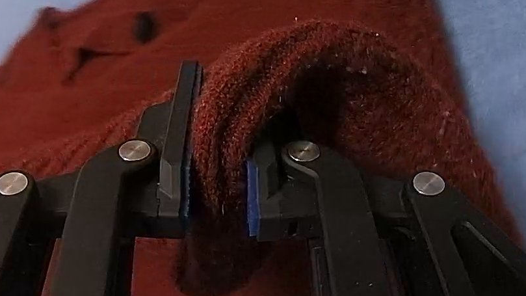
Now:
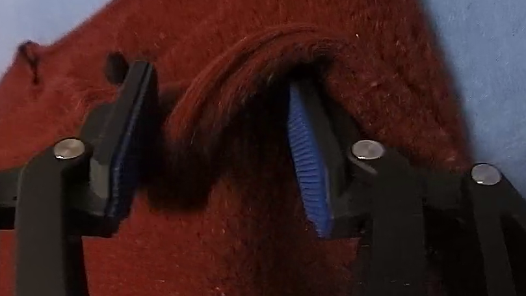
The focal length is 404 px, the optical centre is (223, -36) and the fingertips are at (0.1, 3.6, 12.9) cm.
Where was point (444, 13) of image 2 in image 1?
out of view
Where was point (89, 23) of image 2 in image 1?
out of view
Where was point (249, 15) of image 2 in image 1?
out of view
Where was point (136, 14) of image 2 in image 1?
out of view
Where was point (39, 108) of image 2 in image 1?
[57, 71]
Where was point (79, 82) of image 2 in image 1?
[102, 44]
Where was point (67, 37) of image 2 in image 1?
[91, 2]
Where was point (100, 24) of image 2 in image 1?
out of view
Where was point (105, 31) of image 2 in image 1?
out of view
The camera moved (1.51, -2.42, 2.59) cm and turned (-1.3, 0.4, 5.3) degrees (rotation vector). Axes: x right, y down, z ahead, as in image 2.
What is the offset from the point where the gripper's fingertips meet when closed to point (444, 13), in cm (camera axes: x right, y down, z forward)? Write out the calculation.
In image 1: out of view, so can't triangulate
Depth by eye ≈ 14.4 cm
Right of the camera ≈ 8.9 cm
Down from the camera ≈ 2.0 cm
Offset = (right, down, depth) - fingertips = (8.9, 2.0, 14.4) - (0.1, 3.6, 12.9) = (8.8, -1.6, 1.5) cm
Is that point where the fingertips would close? no
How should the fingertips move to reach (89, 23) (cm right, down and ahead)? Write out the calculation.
In image 1: out of view, so can't triangulate
Depth by eye ≈ 29.7 cm
Right of the camera ≈ -10.3 cm
Down from the camera ≈ 4.5 cm
Offset = (right, down, depth) - fingertips = (-10.3, 4.5, 29.7) - (0.1, 3.6, 12.9) = (-10.4, 0.9, 16.8) cm
Is that point where the fingertips would close? no
